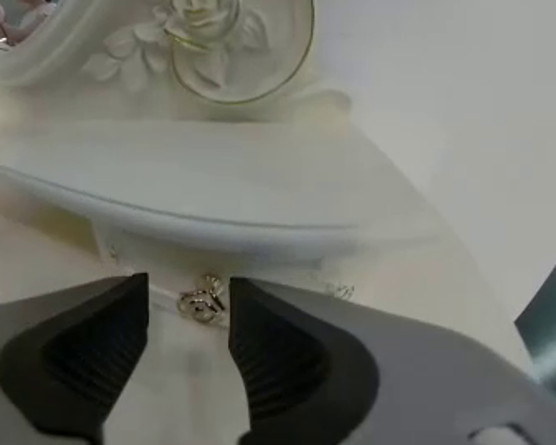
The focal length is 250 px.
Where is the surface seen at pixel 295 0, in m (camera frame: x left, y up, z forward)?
(-0.023, 0.147, 0.135)

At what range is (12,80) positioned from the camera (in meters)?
0.141

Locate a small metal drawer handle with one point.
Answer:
[201,303]

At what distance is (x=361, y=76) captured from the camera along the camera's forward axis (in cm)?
18.2

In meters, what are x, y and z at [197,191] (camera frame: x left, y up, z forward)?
(0.035, 0.013, 0.106)

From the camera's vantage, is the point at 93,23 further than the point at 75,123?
No

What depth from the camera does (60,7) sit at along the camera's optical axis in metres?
0.108

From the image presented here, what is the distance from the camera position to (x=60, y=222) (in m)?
0.184

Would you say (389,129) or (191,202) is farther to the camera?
(389,129)

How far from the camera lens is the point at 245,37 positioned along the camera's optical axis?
0.147m

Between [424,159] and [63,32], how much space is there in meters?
0.352

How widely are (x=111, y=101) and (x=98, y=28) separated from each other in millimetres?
71

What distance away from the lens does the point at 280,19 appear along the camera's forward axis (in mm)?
143

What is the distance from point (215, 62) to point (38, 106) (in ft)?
0.733

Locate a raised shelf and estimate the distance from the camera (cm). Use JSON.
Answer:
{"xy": [158, 181], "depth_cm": 11.0}

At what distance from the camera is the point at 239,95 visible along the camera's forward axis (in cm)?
17.7

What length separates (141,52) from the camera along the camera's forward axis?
0.152m

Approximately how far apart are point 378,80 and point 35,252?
32.6 cm

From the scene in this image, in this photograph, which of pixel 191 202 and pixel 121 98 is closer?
pixel 191 202
